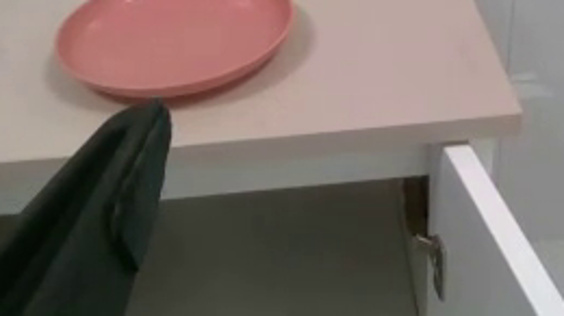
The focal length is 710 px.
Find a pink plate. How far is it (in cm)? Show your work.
Pixel: (168, 37)
Edges: (56, 48), (293, 19)
Apparent size = sqrt((293 - 56)^2 + (48 - 19)^2) = 239 px
True size: about 16.6 cm
Depth = focal length * true size / apparent size = 710 * 16.6 / 239 = 49.3 cm
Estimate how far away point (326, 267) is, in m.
0.801
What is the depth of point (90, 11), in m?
0.530
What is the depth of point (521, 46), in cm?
117.3
